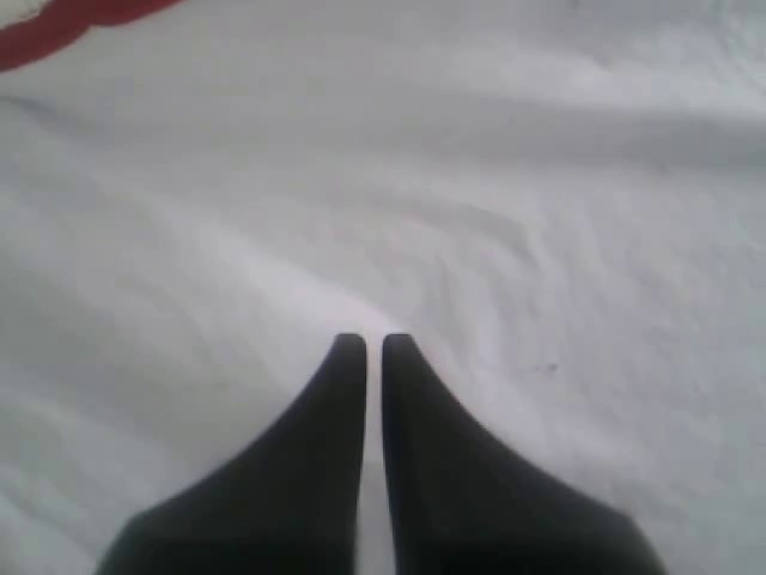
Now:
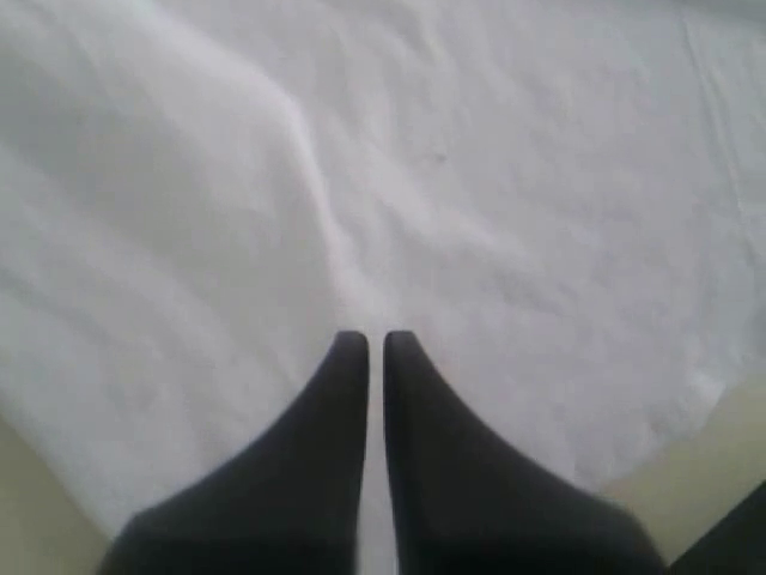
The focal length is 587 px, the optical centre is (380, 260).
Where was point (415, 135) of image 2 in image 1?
[525, 348]
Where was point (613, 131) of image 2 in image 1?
[730, 314]
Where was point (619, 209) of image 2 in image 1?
[741, 393]
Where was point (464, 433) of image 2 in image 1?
on the gripper
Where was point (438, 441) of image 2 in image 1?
on the gripper
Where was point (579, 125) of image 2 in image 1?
[694, 313]
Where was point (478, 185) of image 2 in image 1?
[592, 389]
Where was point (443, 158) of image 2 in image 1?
[554, 367]
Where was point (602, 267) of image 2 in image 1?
[726, 458]
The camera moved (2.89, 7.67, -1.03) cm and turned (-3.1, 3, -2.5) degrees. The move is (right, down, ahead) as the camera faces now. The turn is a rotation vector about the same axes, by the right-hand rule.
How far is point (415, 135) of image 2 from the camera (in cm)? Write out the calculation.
In image 1: (525, 348)
Lens distortion: small
Without the rotation = (525, 348) rotated by (3.1, -3, 2.5) degrees = (489, 320)
Parallax in y = 320 - 135 = 185 px
Pixels from centre = 320 - 260 = 60 px
Depth = (focal length * move down - pixels from centre * move ahead) / parallax = (587 * 7.67 - 60 * (-1.03)) / 185 = (4502.29 - (-61.8)) / 185 = 4564.09 / 185 = 24.7 cm
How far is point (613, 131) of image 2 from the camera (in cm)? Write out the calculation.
In image 1: (730, 314)
Lens distortion: small
Without the rotation = (730, 314) rotated by (3.1, -3, 2.5) degrees = (686, 295)
Parallax in y = 295 - 131 = 164 px
Pixels from centre = 295 - 260 = 35 px
Depth = (focal length * move down - pixels from centre * move ahead) / parallax = (587 * 7.67 - 35 * (-1.03)) / 164 = (4502.29 - (-36.05)) / 164 = 4538.34 / 164 = 27.7 cm
